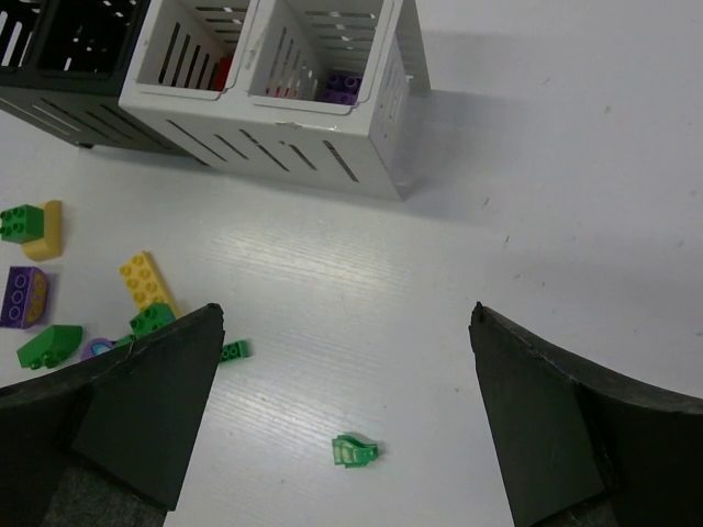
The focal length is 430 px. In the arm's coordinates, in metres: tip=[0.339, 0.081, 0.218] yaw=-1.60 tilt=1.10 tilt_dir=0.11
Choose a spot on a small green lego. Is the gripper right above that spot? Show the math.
Small green lego: pixel (349, 452)
Spot straight below the gripper: (423, 336)
Gap right in the image ≈ -0.056 m
Gap up in the image ≈ -0.089 m
Image right, in the arm's axes = (cos(yaw), sin(yaw)) = (cos(-1.60), sin(-1.60)) = (-0.029, -1.000)
Image up, in the arm's axes = (-sin(yaw), cos(yaw)) = (1.000, -0.029)
Move = gap right × image right + gap up × image up = -0.056 × (-0.029, -1.000) + (-0.089) × (1.000, -0.029) = (-0.087, 0.059) m
Target = tip + move = (0.339, 0.081) + (-0.087, 0.059) = (0.252, 0.140) m
Distance to move = √((-0.087)² + 0.059²) = 0.105 m
Lined up (within 0.02 m)? 0.105 ≥ 0.02, so no
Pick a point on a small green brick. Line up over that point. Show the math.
Small green brick: pixel (157, 315)
Spot straight below the gripper: (423, 336)
Gap right in the image ≈ -0.231 m
Gap up in the image ≈ 0.018 m
Image right, in the arm's axes = (cos(yaw), sin(yaw)) = (cos(-1.60), sin(-1.60)) = (-0.029, -1.000)
Image up, in the arm's axes = (-sin(yaw), cos(yaw)) = (1.000, -0.029)
Move = gap right × image right + gap up × image up = -0.231 × (-0.029, -1.000) + 0.018 × (1.000, -0.029) = (0.025, 0.230) m
Target = tip + move = (0.339, 0.081) + (0.025, 0.230) = (0.364, 0.311) m
Distance to move = √(0.025² + 0.230²) = 0.231 m
Lined up to begin with (within 0.02 m)? 0.231 ≥ 0.02, so no
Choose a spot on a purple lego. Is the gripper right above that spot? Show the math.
Purple lego: pixel (28, 284)
Spot straight below the gripper: (423, 336)
Gap right in the image ≈ -0.396 m
Gap up in the image ≈ 0.052 m
Image right, in the arm's axes = (cos(yaw), sin(yaw)) = (cos(-1.60), sin(-1.60)) = (-0.029, -1.000)
Image up, in the arm's axes = (-sin(yaw), cos(yaw)) = (1.000, -0.029)
Move = gap right × image right + gap up × image up = -0.396 × (-0.029, -1.000) + 0.052 × (1.000, -0.029) = (0.063, 0.394) m
Target = tip + move = (0.339, 0.081) + (0.063, 0.394) = (0.402, 0.475) m
Distance to move = √(0.063² + 0.394²) = 0.399 m
Lined up (within 0.02 m)? 0.399 ≥ 0.02, so no
